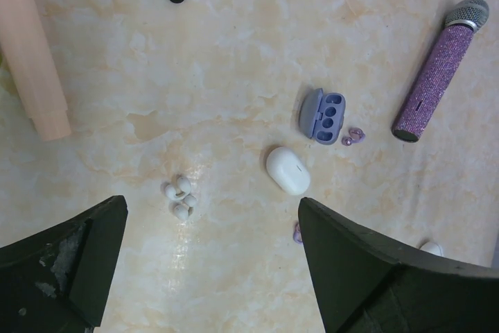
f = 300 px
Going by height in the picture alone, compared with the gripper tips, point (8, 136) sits higher.
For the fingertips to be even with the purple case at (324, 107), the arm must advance 8.2 in.
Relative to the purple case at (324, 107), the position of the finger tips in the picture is lower.
